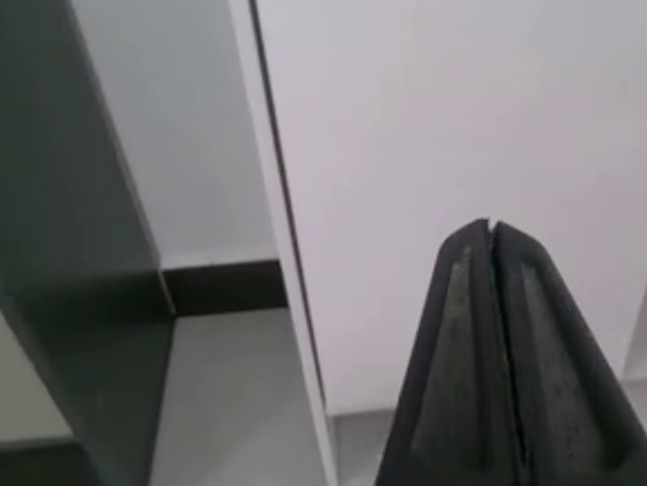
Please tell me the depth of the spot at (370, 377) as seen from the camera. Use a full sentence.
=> The spot at (370, 377) has a depth from the camera of 592 mm.
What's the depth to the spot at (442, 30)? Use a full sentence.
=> Relative to the camera, the spot at (442, 30) sits at a depth of 411 mm.
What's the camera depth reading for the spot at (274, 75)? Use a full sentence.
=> The range from the camera to the spot at (274, 75) is 430 mm.
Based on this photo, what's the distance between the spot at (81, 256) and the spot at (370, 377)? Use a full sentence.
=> The distance from the spot at (81, 256) to the spot at (370, 377) is 274 mm.
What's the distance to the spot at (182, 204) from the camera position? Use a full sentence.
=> The distance between the lens and the spot at (182, 204) is 837 mm.
